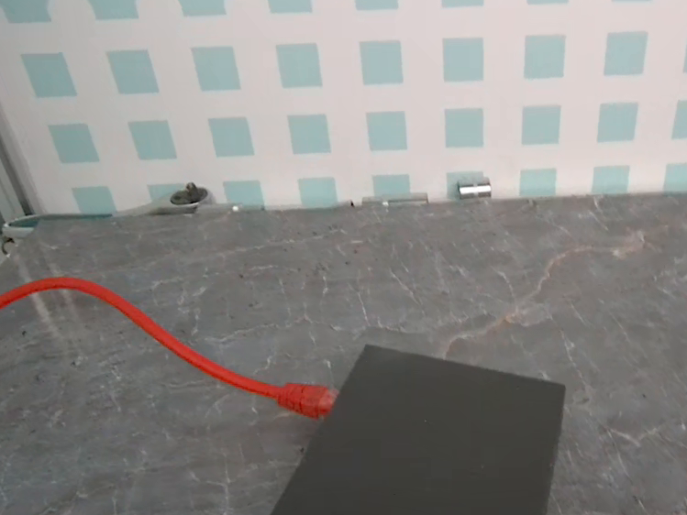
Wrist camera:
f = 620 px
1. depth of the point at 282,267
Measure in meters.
0.416 meters.
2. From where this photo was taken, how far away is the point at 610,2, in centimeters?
40.8 centimeters.
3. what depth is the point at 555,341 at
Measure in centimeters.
32.6 centimeters.
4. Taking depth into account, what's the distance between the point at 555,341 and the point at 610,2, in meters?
0.239 meters.
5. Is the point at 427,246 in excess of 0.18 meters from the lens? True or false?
True.
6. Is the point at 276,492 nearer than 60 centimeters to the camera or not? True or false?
True.
